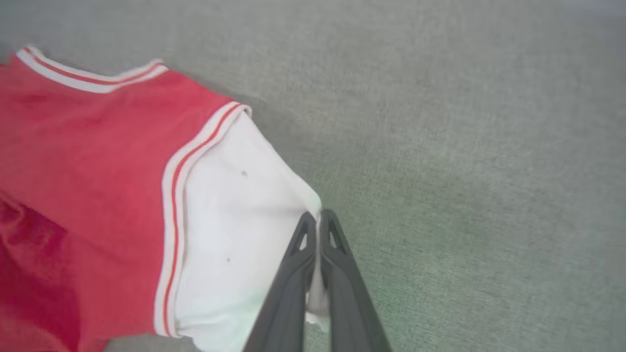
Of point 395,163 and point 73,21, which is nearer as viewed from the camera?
point 395,163

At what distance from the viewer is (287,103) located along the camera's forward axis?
0.177 metres

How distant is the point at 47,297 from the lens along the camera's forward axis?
0.145 metres

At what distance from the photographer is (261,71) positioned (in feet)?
0.606

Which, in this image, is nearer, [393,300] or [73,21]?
[393,300]

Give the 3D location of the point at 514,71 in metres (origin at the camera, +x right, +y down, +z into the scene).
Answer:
(0.145, -0.074, 0.168)

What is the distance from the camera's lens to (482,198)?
0.154 metres

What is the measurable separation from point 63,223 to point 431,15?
300 mm

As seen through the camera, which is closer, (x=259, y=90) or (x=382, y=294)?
(x=382, y=294)

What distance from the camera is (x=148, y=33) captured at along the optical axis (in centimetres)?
20.8

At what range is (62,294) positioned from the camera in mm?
147

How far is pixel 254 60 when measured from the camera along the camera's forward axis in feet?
0.615

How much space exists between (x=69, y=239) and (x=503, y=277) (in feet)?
0.917

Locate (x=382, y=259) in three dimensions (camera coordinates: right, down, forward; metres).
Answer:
(0.045, 0.054, 0.154)

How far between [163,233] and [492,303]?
0.679 ft

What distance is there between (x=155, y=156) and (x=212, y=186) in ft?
0.149

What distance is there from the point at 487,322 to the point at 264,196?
156 mm

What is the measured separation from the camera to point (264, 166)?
14.5cm

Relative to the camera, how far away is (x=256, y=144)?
150 mm

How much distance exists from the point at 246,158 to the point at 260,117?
4.3 cm

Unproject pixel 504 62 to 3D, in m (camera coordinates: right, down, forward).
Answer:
(0.139, -0.081, 0.170)
